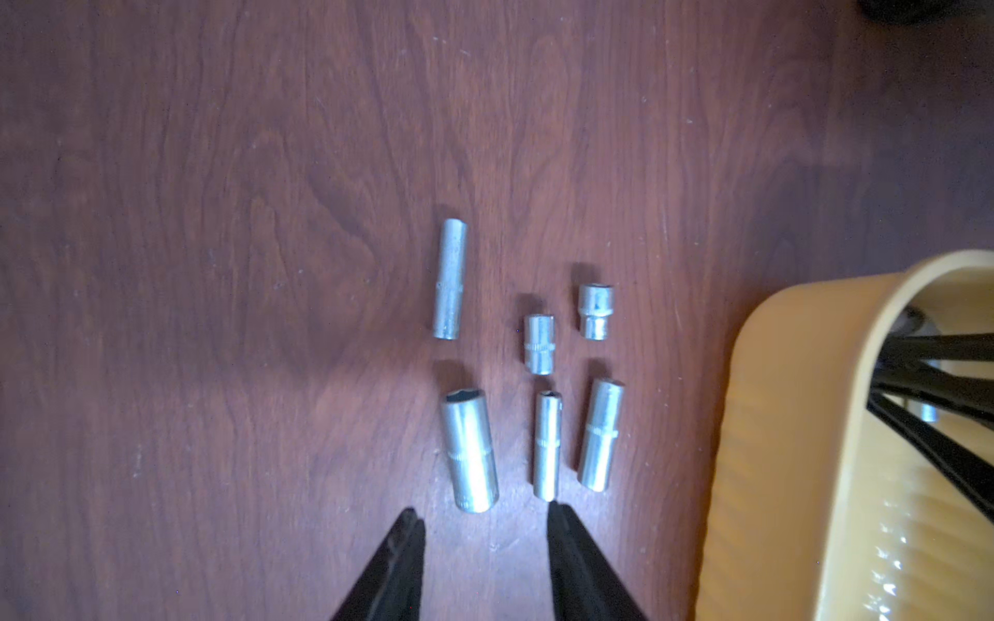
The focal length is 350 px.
Query: If the gripper wants to steer clear of the long socket at pixel (x=453, y=229), which way should it move laterally?
Result: right
Query: Which sideways move, left or right, gets the gripper away from the small socket at pixel (x=595, y=307)?
Result: left
Query: Suppose the gripper extends 0.032 m forward. Do the fingertips end up beyond the point level with the small socket at pixel (x=595, y=307)?
Result: no
